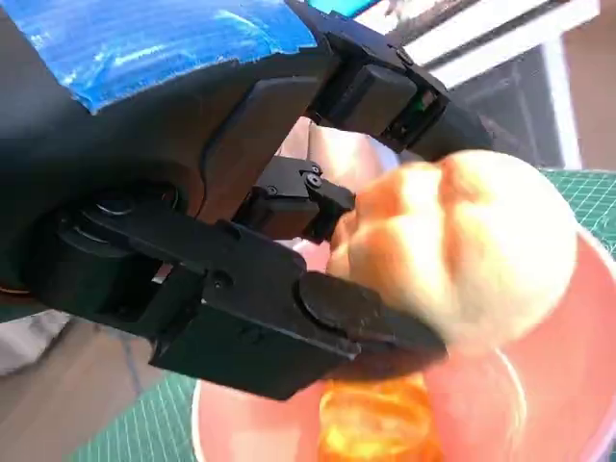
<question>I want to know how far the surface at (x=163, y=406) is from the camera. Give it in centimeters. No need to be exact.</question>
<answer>35 cm</answer>
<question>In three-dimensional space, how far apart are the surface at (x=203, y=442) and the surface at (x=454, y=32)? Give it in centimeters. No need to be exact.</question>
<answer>94 cm</answer>
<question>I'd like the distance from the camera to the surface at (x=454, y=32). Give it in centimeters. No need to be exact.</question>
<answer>83 cm</answer>
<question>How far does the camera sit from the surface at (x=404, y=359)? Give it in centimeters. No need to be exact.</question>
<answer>9 cm</answer>
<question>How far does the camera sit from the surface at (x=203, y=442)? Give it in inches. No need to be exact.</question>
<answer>6 in</answer>
